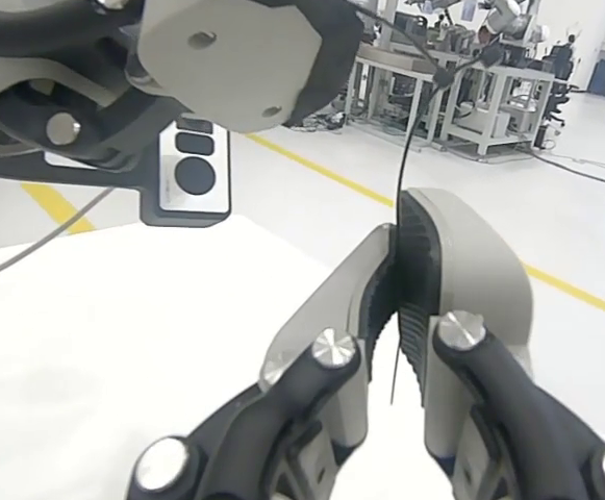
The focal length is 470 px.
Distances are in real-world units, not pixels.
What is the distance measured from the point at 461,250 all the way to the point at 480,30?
4027 millimetres

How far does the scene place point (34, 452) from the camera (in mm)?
369

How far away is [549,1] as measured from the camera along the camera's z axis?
519.1 centimetres

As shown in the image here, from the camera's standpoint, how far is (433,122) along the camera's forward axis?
3854 millimetres

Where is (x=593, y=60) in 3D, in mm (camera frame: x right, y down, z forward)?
(3766, -2460, 5221)

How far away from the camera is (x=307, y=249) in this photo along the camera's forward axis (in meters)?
2.080

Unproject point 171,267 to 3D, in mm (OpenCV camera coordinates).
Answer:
(-147, 17, 598)

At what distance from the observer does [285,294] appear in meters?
0.573

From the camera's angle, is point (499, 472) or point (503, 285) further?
point (503, 285)

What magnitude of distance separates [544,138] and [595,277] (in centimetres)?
261.0

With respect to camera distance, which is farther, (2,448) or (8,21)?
(2,448)

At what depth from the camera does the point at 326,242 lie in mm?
2167

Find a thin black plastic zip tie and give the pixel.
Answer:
(401,174)

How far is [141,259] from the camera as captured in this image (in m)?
0.606

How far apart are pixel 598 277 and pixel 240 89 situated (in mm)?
2449

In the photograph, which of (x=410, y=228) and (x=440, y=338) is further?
(x=410, y=228)

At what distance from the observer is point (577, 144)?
448.0cm

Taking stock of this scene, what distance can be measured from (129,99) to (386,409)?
0.357m
